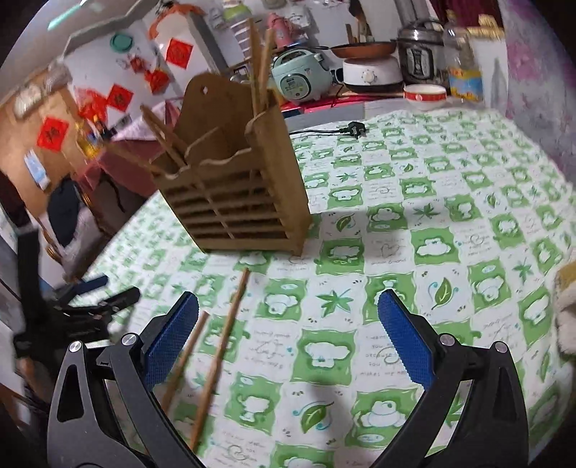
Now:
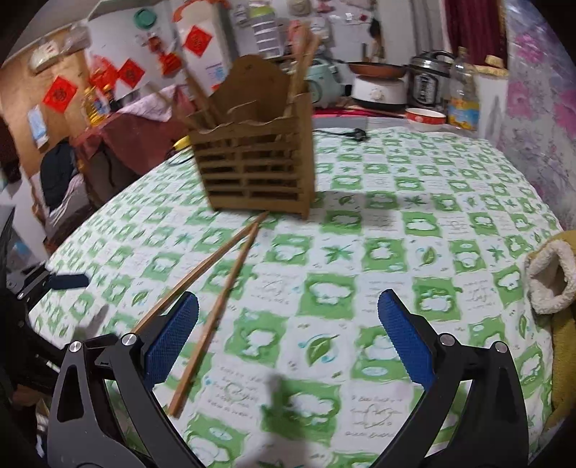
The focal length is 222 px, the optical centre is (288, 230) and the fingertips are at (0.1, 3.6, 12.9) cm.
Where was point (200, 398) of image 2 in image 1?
[208, 456]
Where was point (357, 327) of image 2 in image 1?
[354, 393]
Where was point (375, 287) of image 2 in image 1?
[377, 343]
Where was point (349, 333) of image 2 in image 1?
[346, 400]
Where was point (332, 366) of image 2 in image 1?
[326, 433]
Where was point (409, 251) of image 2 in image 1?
[420, 289]
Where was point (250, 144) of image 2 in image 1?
[219, 185]
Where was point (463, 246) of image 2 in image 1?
[485, 271]
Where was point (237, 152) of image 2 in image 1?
[208, 194]
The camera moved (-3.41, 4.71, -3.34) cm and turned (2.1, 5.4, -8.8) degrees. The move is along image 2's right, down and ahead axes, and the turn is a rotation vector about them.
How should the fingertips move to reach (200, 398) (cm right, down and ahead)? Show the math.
In image 1: (208, 456)
Lens distortion: too large to triangulate
Estimated depth ≈ 11.4 cm
Right of the camera ≈ -6.2 cm
Down from the camera ≈ 11.9 cm
Offset = (right, down, depth) - fingertips = (-6.2, 11.9, 11.4) - (0.1, 3.6, 12.9) = (-6.3, 8.3, -1.5) cm
Between the fingers? no
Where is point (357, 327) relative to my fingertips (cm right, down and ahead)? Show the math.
In image 1: (354, 393)
Lens distortion: too large to triangulate
Estimated depth ≈ 14.6 cm
Right of the camera ≈ 5.0 cm
Down from the camera ≈ 7.1 cm
Offset = (right, down, depth) - fingertips = (5.0, 7.1, 14.6) - (0.1, 3.6, 12.9) = (4.9, 3.5, 1.7) cm
Between the fingers? no
